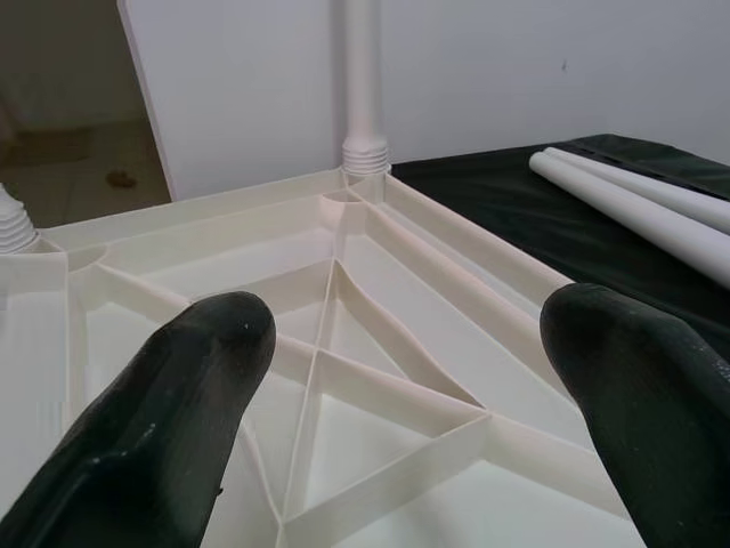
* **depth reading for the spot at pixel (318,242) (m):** 0.426
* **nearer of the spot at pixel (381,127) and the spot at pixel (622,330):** spot at pixel (622,330)
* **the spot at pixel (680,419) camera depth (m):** 0.063
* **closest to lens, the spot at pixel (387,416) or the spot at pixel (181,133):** spot at pixel (387,416)
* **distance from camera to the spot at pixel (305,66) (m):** 0.485
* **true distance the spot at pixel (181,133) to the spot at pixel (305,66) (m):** 0.146
